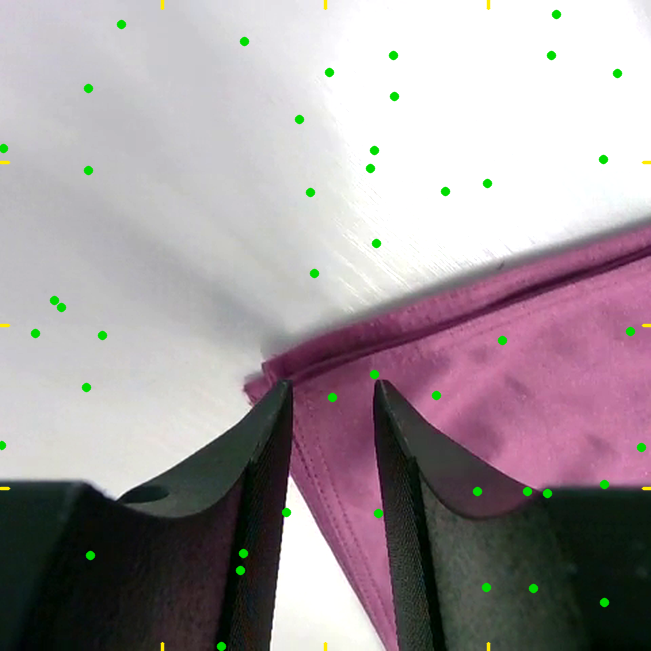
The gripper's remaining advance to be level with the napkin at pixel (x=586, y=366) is 0.8 in.
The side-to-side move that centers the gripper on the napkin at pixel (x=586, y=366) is 3.3 in right.
